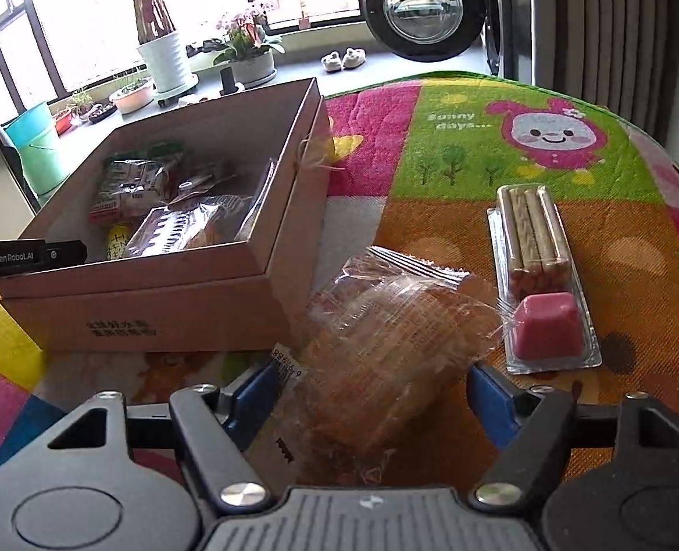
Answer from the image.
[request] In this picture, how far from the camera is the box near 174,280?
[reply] Approx. 18.8 centimeters.
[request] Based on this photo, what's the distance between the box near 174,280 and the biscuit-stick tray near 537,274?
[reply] Approx. 16.9 centimeters.
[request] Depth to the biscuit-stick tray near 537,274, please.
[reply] Approx. 19.1 centimeters.
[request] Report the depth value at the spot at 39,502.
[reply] Approx. 4.7 centimeters.
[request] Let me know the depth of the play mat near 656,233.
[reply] Approx. 20.9 centimeters.
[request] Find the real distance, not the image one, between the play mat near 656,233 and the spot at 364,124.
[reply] Approx. 26.6 centimeters.
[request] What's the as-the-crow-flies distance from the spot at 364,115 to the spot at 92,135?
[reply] Approx. 276.2 centimeters.
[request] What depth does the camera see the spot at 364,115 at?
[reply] Approx. 39.3 centimeters.
